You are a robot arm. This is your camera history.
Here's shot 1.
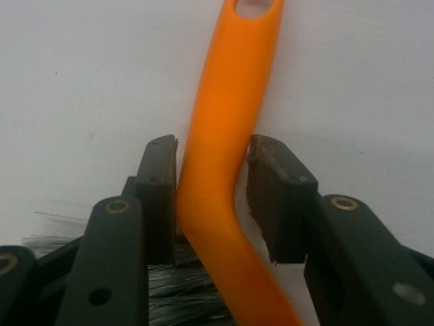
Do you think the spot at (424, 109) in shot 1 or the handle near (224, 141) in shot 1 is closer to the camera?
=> The handle near (224, 141) in shot 1
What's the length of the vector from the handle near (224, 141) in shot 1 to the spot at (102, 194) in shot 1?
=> 2.2 inches
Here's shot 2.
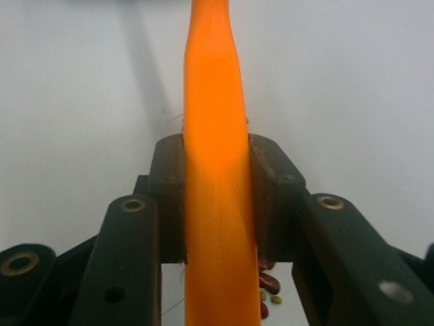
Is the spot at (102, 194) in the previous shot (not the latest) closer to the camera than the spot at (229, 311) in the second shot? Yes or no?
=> No
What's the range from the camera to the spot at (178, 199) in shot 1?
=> 3.5 inches
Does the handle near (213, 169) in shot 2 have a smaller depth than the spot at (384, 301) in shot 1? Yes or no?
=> No
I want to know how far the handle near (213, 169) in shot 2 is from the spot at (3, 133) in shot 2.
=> 6.4 inches
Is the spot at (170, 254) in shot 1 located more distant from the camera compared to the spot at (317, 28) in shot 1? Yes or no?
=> No
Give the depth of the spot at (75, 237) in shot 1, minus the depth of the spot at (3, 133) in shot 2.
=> -2.7 inches
